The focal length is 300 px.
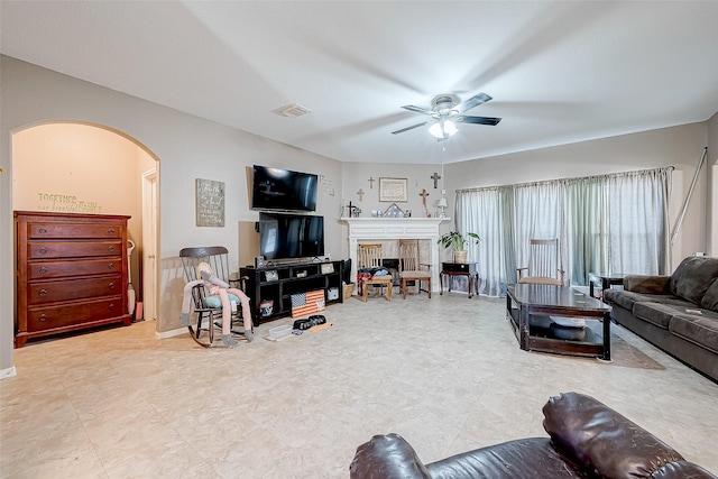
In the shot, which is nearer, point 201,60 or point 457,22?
point 457,22

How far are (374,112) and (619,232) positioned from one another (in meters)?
4.13

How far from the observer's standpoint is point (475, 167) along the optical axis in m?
5.90

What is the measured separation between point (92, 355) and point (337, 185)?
4280 millimetres

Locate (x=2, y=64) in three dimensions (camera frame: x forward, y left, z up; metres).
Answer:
(2.43, 2.93, 1.44)

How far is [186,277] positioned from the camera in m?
3.58

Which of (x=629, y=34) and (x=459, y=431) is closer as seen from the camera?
(x=459, y=431)

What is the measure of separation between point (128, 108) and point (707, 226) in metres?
7.13

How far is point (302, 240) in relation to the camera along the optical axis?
15.7ft

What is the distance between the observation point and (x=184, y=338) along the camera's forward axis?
340 cm

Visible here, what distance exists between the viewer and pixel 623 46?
2336 mm

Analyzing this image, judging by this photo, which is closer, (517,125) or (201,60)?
(201,60)

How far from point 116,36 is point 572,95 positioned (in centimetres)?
420

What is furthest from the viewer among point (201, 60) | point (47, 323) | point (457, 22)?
point (47, 323)

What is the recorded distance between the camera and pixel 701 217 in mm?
3941

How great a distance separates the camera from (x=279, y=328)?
363cm

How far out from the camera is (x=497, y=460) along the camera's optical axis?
103 cm

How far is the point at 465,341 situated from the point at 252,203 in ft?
10.8

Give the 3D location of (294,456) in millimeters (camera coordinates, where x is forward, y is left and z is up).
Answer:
(1582, 345, -1158)

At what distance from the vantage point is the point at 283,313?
4.27 metres

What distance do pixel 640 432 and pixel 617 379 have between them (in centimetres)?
194

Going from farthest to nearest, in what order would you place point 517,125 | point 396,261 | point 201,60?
point 396,261, point 517,125, point 201,60

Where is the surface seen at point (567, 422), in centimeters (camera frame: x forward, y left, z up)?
(106, -75, -66)
